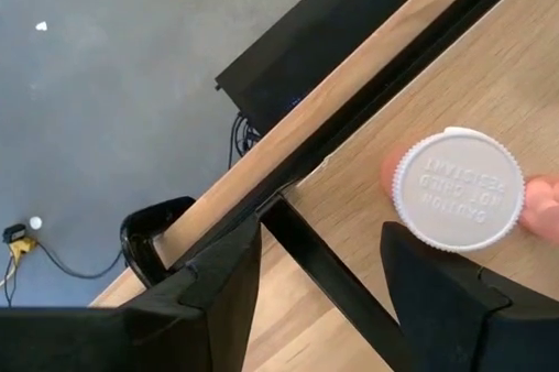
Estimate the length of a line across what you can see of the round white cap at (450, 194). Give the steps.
Real size ≈ 2.6 cm
Edges: (401, 219), (516, 162)
Size in the image = √((516 - 401)² + (219 - 162)²) = 128 px
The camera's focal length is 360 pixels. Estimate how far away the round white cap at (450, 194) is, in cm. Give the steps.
Depth = focal length · real size / size in the image = 360 · 2.6 / 128 = 7.3 cm
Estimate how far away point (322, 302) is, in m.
0.29
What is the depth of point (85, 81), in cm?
118.2
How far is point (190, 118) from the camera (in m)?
1.13
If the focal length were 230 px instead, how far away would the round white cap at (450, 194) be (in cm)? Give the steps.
Depth = focal length · real size / size in the image = 230 · 2.6 / 128 = 4.7 cm
